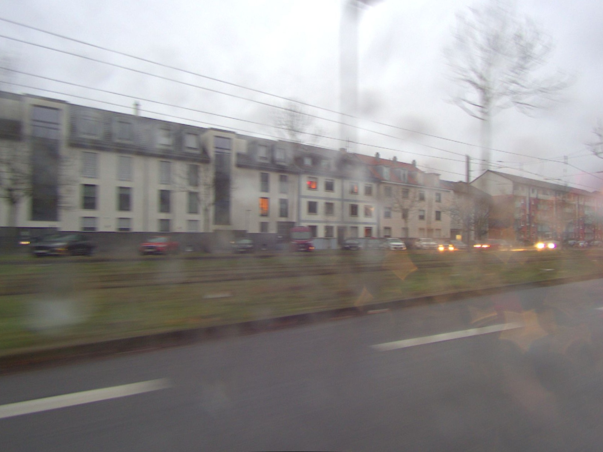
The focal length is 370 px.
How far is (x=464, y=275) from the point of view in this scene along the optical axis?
11.3m

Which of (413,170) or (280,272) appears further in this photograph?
(413,170)

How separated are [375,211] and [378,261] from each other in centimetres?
3956

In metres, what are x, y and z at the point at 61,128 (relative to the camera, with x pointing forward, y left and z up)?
(32.01, 20.84, 8.14)

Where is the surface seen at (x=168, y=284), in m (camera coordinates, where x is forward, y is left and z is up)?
(8.55, 3.09, -1.29)

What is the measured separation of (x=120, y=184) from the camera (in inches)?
1375

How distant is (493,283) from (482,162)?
13.0 ft

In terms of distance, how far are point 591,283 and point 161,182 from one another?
34.9 metres

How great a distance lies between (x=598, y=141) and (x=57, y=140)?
39.1 metres

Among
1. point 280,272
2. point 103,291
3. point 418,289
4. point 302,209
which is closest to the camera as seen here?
point 103,291

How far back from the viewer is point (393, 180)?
58084 millimetres

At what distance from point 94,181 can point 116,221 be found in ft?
12.9

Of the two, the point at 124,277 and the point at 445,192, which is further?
the point at 445,192

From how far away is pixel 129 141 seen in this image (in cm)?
3516

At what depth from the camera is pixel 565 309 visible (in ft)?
24.6

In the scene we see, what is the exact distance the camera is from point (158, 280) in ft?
27.8

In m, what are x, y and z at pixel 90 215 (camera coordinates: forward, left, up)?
(33.36, 19.12, 0.92)

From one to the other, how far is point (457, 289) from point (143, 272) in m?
8.70

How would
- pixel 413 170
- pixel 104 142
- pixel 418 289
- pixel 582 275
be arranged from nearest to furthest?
pixel 418 289
pixel 582 275
pixel 104 142
pixel 413 170

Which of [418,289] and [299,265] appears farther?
[299,265]

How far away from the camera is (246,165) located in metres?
42.7

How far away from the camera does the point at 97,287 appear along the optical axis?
781 centimetres

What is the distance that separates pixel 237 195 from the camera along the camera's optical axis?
42.0 metres
